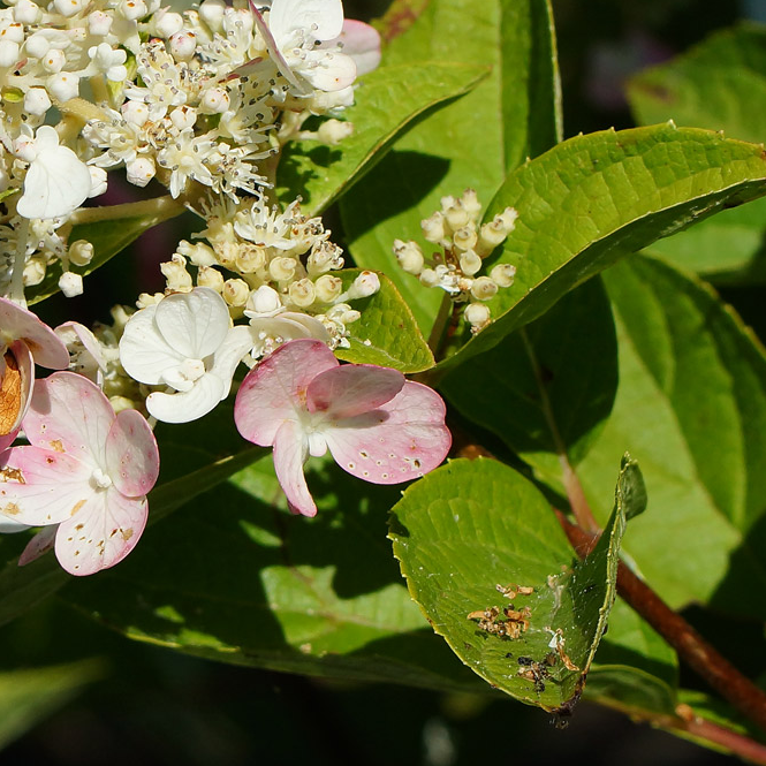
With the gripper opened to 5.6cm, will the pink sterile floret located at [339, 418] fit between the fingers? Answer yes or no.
Yes.
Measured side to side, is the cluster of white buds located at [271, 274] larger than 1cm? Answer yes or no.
Yes.
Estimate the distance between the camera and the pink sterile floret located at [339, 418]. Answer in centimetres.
27cm.
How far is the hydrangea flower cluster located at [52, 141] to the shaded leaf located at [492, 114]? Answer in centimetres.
8cm.
